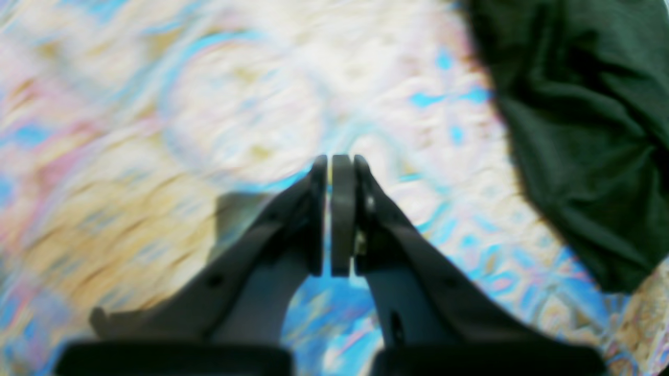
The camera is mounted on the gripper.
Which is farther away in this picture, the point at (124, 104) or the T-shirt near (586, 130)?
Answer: The T-shirt near (586, 130) is the more distant one.
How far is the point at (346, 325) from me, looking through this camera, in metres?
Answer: 0.170 metres, roughly.
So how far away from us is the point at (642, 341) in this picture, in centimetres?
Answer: Approximately 23.3 centimetres.
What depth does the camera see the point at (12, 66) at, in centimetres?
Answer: The point at (12, 66) sits about 12.6 centimetres away.
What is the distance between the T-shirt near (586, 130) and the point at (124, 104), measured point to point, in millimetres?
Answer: My estimate is 291 millimetres.
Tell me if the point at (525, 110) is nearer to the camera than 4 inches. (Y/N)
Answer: N.
